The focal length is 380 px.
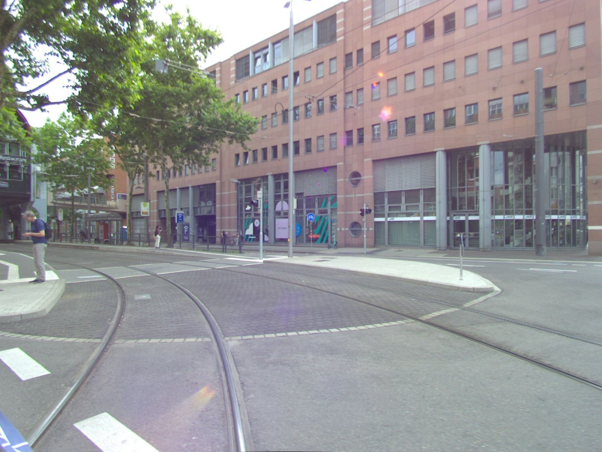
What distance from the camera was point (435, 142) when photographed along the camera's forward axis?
26.5 m

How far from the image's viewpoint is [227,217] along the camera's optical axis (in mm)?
41362

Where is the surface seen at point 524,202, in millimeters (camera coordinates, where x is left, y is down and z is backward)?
(-14483, -1496, -24933)

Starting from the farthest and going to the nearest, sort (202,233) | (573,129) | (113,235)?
(202,233) > (113,235) > (573,129)

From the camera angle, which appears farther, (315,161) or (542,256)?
(315,161)

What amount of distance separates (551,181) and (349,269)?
763 inches

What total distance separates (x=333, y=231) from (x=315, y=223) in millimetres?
2139

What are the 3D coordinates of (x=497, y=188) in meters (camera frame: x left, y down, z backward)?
(-13.99, -2.58, -27.29)

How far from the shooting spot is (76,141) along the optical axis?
4271 centimetres

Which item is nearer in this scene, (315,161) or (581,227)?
(581,227)

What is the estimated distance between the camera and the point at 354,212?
30.9 metres

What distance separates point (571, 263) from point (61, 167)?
143ft

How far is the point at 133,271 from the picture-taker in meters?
14.2

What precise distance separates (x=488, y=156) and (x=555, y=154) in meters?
4.60

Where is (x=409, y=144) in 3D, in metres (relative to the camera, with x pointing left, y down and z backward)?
(-7.91, -5.77, -27.62)

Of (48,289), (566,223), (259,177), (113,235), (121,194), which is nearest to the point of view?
(48,289)

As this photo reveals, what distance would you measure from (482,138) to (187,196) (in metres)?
33.9

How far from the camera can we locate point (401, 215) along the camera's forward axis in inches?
1137

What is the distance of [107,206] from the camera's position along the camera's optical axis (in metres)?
61.5

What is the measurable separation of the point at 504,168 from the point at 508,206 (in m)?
2.45

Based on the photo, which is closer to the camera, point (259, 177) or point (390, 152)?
point (390, 152)

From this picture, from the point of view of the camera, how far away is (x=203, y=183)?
4381cm

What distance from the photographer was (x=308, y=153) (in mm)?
33653
